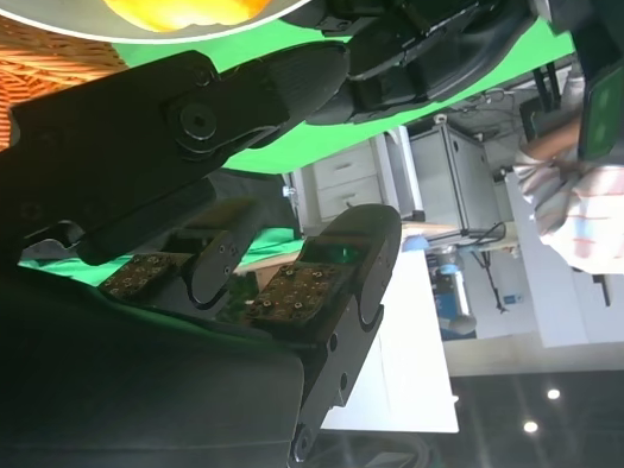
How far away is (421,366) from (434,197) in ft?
2.87

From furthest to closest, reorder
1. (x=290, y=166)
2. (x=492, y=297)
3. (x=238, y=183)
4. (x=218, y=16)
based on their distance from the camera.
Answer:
(x=492, y=297), (x=238, y=183), (x=290, y=166), (x=218, y=16)

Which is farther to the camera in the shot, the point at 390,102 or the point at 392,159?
the point at 392,159

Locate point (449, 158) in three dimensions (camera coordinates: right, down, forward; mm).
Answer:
(715, -391, 2402)

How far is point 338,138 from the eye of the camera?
2.462 ft

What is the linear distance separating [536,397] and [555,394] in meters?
0.18

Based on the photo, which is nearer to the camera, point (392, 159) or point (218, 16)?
point (218, 16)

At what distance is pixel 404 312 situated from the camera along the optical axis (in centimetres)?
237.4

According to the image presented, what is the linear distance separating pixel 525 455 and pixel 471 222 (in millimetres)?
2866

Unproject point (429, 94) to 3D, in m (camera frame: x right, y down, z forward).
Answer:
(0.076, -0.090, 0.299)

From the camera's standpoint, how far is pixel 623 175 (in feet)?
3.09

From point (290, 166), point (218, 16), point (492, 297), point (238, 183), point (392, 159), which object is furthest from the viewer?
point (492, 297)

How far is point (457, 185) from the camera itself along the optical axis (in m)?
2.38

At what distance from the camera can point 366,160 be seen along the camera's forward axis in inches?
87.02

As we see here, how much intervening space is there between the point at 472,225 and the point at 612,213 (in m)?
1.44

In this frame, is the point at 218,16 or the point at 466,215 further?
the point at 466,215

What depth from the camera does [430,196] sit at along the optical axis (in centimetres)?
244.8

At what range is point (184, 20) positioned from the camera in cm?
20.9

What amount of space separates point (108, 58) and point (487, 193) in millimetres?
2724

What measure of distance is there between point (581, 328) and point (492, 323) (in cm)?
98.1

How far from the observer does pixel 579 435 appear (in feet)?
13.72

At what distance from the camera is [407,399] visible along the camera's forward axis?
2.38 m

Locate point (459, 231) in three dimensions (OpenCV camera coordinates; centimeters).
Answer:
(75.4, -1.5, 236.3)
